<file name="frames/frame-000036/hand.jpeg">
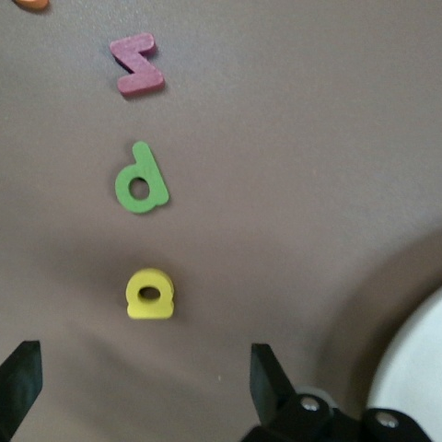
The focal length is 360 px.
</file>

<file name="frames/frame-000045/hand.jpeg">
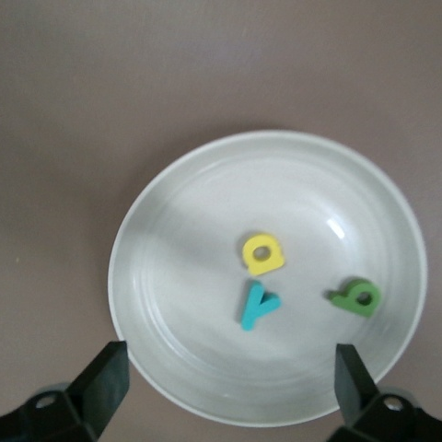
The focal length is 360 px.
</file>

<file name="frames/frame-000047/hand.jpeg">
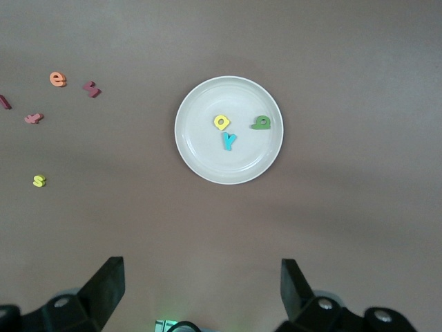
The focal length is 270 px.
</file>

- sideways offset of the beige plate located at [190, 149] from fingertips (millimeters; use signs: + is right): -48
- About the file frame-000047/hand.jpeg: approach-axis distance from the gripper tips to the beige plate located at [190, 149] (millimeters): 360
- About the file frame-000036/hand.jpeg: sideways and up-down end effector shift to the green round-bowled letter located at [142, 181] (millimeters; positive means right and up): -4, 78
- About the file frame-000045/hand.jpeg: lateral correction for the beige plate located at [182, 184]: left
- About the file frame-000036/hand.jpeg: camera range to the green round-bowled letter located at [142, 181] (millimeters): 182
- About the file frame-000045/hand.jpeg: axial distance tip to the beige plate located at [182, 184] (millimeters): 56
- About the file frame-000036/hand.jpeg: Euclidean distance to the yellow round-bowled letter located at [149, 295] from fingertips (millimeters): 35
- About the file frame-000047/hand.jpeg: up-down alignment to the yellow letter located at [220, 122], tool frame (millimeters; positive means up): 103
